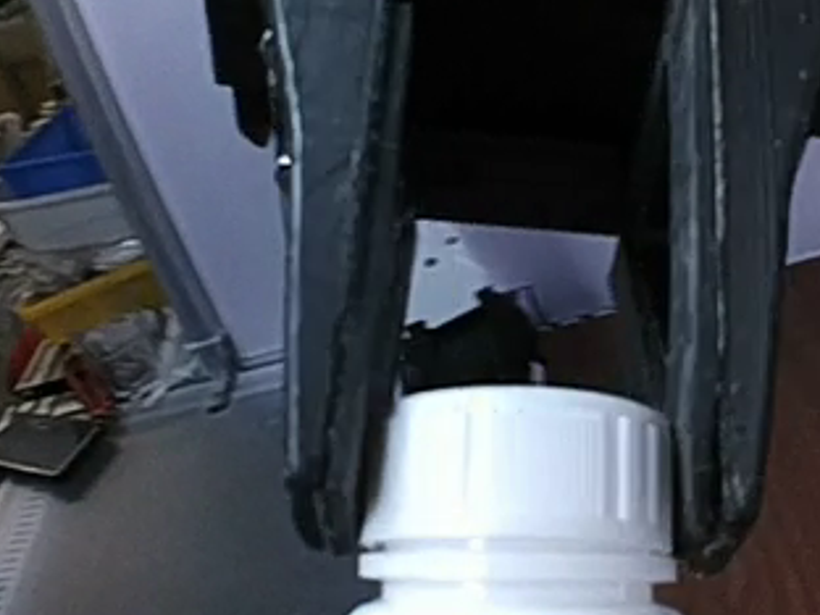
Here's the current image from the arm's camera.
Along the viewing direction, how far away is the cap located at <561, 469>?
roughly 6.9 cm
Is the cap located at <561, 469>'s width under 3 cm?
yep
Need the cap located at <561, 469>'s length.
roughly 2.5 cm
